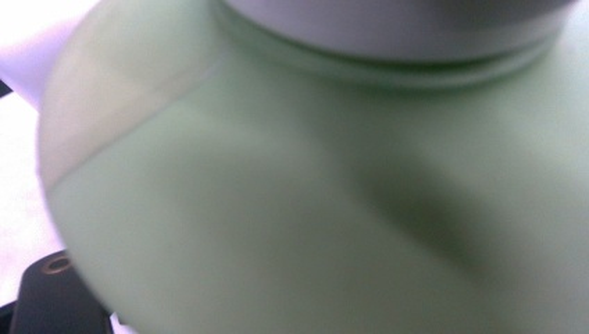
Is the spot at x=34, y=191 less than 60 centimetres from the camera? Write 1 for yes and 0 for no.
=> 1
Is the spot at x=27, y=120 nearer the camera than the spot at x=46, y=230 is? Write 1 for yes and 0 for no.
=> 0
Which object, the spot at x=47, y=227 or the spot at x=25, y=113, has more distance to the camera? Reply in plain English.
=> It's the spot at x=25, y=113.
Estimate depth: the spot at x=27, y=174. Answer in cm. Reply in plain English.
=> I'd say 27.1 centimetres.
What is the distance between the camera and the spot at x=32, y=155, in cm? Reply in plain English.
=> I'd estimate 28.3 centimetres.
